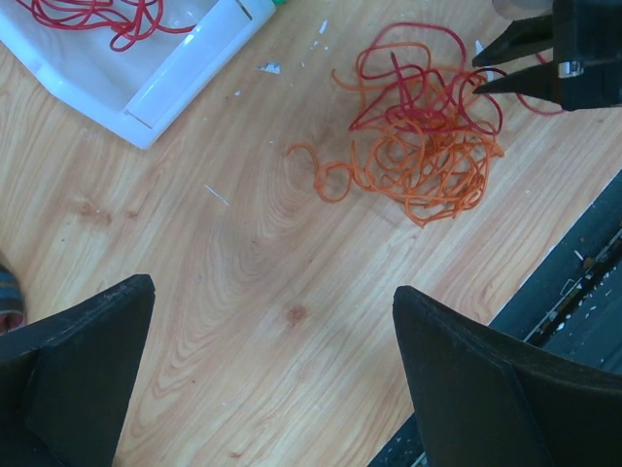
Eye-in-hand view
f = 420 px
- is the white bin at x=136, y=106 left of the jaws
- yes
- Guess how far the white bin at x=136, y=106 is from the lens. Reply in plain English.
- Along the camera's viewing axis, the white bin at x=136, y=106 is 25.1 centimeters out.
